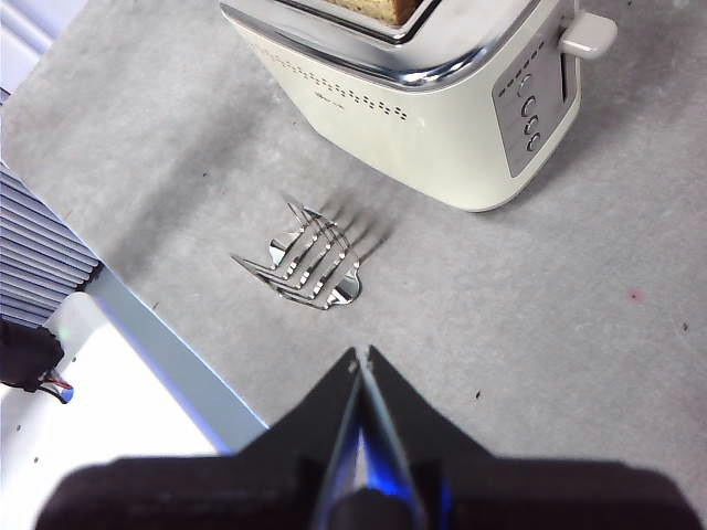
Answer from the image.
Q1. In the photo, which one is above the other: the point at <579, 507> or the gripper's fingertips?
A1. The gripper's fingertips appear above the point at <579, 507> in the photo.

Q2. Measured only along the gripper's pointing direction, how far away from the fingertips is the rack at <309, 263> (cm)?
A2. Approx. 33.8 centimeters.

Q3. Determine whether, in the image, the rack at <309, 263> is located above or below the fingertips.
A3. The rack at <309, 263> appears above the fingertips in the image.

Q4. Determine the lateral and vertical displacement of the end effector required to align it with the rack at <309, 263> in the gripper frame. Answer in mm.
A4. Shift 50 millimeters to the left and 99 millimeters down.

